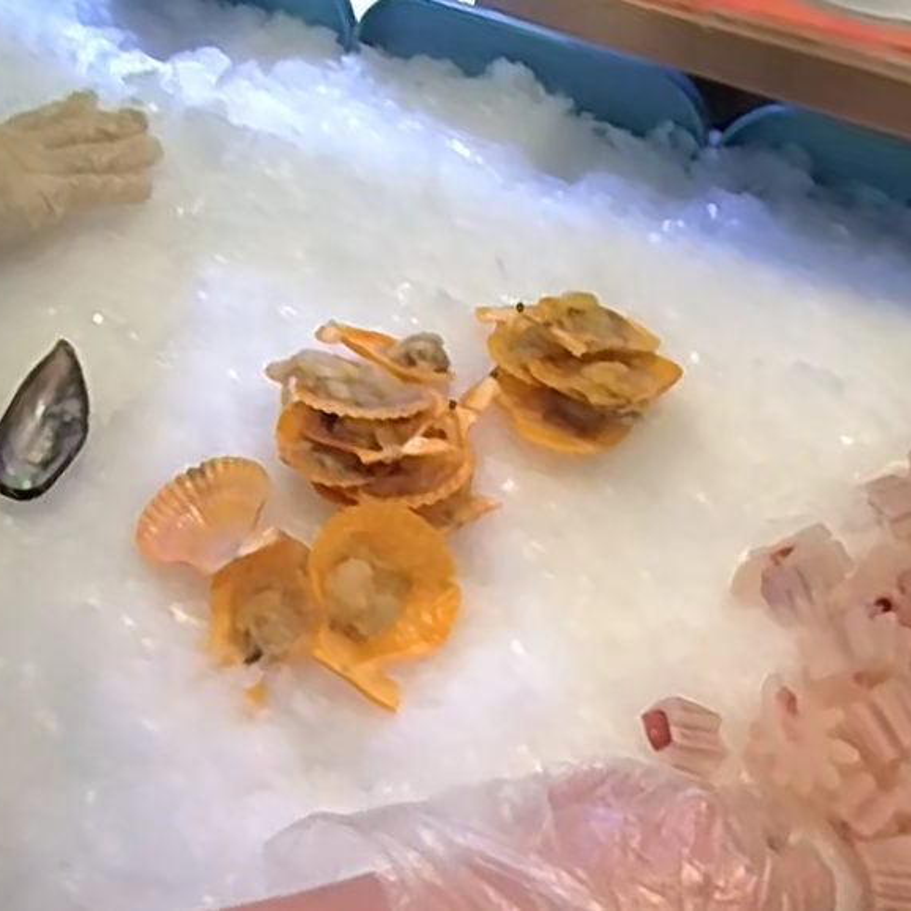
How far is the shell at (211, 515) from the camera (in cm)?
47.0
